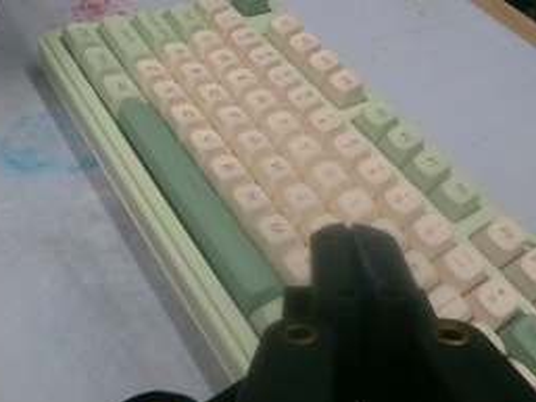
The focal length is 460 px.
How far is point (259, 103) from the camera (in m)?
0.22
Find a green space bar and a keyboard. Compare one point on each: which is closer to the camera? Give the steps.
Green space bar: at (247, 275), depth ≈ 16.7 cm
Keyboard: at (255, 151), depth ≈ 20.4 cm
Compare the depths: 16.7 < 20.4
Answer: green space bar
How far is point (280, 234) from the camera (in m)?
0.18
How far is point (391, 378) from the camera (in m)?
0.08
